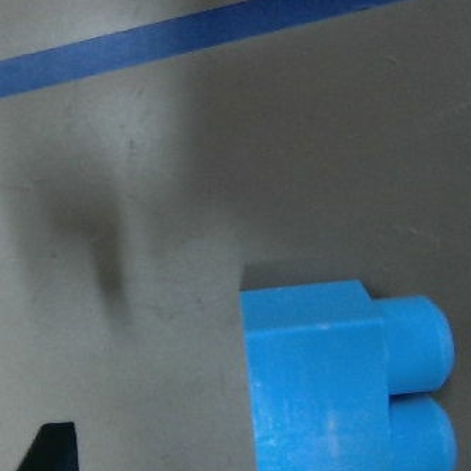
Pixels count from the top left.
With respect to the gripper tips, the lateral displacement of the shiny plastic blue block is 22 millimeters right.
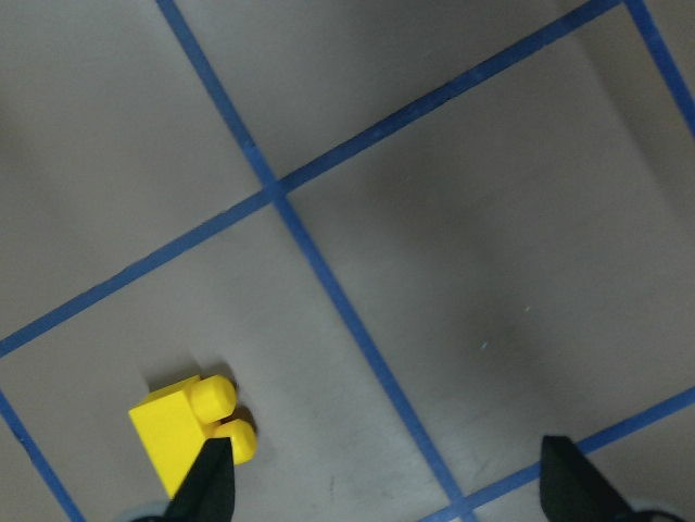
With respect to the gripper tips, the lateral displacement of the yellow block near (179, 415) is 116 millimeters left.
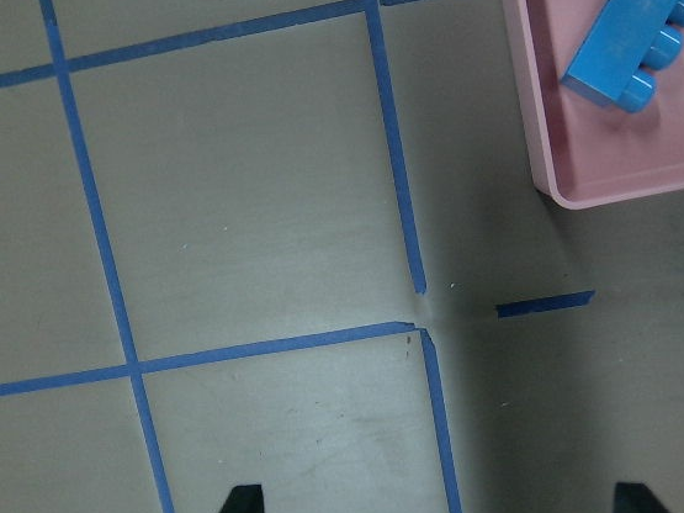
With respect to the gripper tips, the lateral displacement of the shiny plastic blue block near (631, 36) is 138 millimeters right.
